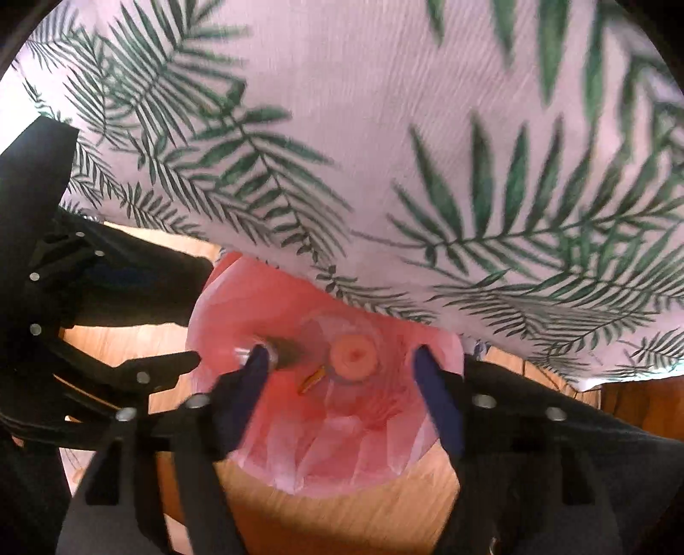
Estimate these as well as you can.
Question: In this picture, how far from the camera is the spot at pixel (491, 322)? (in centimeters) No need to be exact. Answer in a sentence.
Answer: The estimated depth of the spot at pixel (491, 322) from the camera is 17 cm.

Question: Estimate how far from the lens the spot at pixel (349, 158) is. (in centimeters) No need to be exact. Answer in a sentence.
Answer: Measured from the camera, the spot at pixel (349, 158) is 7 cm away.

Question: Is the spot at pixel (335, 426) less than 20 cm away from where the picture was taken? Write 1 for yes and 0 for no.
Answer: 0

